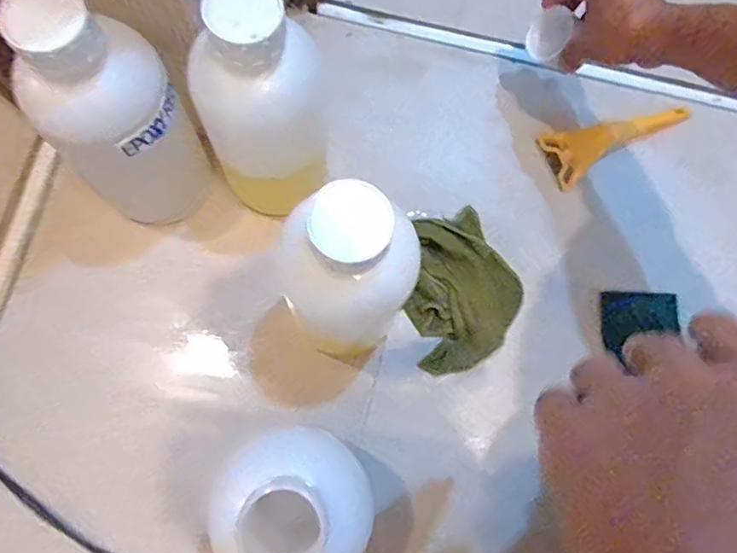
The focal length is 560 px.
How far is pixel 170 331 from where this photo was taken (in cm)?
50.6

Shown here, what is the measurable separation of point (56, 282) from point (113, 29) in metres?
0.250

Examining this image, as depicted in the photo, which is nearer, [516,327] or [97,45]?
[97,45]

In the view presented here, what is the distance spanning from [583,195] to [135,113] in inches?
16.29

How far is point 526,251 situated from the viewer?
21.29 inches

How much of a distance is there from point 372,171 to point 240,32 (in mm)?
239

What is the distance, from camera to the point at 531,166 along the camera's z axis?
1.841 ft

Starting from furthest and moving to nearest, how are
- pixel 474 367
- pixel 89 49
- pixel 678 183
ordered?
pixel 678 183, pixel 474 367, pixel 89 49

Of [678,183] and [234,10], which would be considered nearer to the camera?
[234,10]

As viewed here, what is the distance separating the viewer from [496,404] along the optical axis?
1.633ft

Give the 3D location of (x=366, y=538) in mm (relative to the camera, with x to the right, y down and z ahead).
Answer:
(-2, 221, 467)

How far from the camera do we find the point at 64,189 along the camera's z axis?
1.788ft

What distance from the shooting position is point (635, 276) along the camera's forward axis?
534 mm

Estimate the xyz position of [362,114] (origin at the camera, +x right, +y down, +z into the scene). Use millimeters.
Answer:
(-5, -163, 565)

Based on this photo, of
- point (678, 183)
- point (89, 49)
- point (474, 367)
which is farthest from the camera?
point (678, 183)

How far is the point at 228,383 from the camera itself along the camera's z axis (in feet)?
1.625

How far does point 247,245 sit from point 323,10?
290mm

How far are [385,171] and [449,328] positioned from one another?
169mm

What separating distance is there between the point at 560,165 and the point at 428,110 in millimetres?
144

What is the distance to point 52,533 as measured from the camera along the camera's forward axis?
0.462 metres

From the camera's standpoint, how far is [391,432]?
490 mm

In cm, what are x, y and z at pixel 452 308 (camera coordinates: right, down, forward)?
(7.6, 2.9, 50.4)
